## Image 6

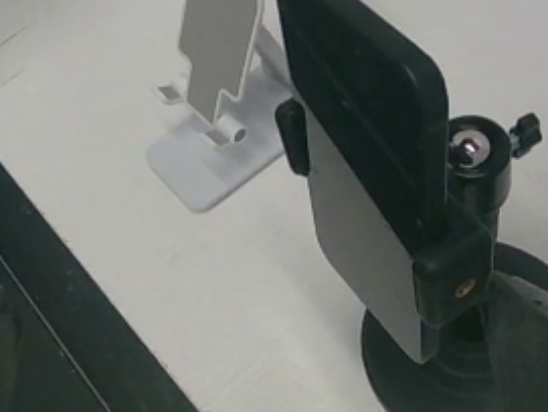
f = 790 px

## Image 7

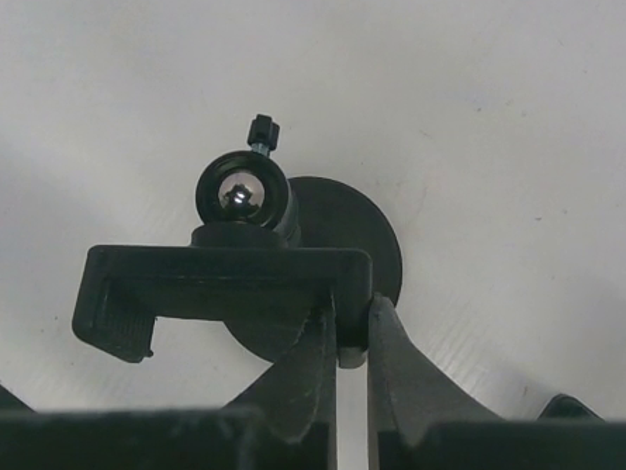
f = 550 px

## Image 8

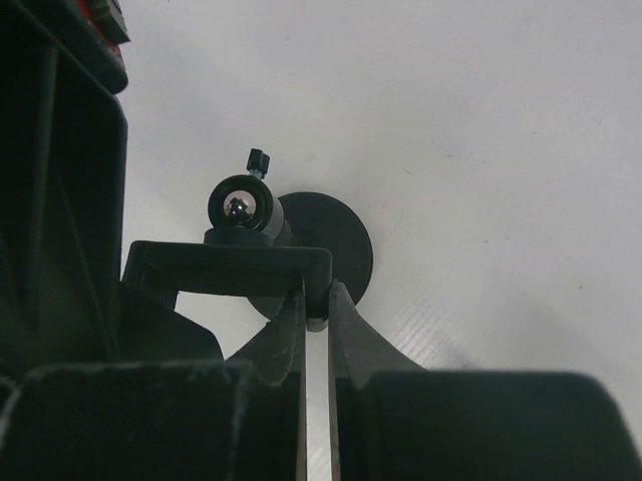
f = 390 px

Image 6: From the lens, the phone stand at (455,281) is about 23.3 centimetres away.
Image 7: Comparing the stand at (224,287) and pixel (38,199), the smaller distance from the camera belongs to the stand at (224,287).
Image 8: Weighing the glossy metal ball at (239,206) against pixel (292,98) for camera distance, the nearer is the glossy metal ball at (239,206).
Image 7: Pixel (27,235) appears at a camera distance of 36.0 centimetres.
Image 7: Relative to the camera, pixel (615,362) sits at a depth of 30.0 centimetres.
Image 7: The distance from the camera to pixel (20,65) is 38.6 centimetres.
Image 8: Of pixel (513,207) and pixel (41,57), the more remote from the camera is pixel (513,207).
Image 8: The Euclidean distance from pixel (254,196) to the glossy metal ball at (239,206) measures 0.8 centimetres.
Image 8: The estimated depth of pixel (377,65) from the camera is 35.2 centimetres.
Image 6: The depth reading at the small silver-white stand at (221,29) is 43.5 centimetres.
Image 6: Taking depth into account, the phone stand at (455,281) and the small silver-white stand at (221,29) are 24.9 centimetres apart.
